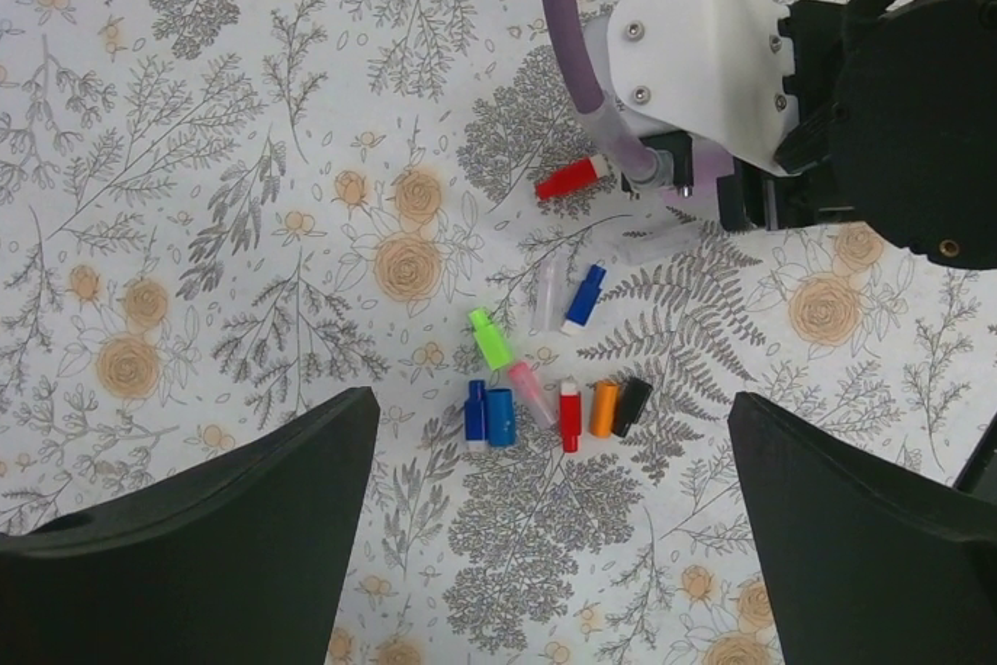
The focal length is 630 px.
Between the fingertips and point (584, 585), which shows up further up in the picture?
the fingertips
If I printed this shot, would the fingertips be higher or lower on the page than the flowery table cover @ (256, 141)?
lower
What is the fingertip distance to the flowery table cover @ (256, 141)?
299 millimetres
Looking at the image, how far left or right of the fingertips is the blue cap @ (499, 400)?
left 34 millimetres
